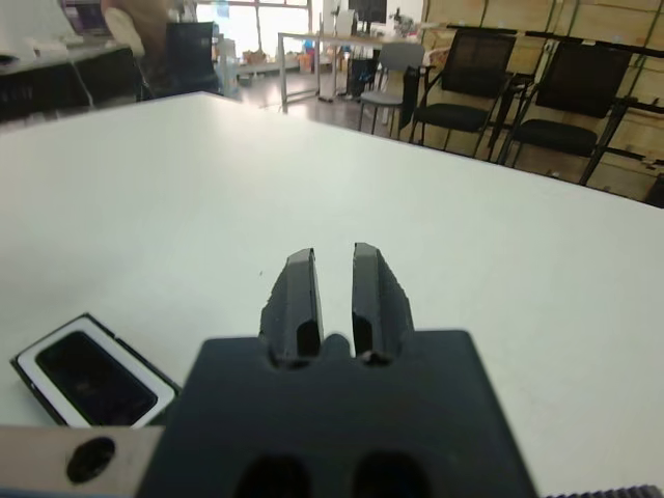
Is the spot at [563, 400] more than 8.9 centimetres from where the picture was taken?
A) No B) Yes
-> B)
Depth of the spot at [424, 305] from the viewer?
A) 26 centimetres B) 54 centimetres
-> A)
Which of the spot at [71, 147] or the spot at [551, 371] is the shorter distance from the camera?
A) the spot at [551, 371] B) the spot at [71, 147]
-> A)
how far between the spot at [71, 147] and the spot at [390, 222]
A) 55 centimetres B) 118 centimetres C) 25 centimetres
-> A)
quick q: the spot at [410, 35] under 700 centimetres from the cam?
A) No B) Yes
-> B)
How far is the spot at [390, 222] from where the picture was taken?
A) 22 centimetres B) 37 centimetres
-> B)
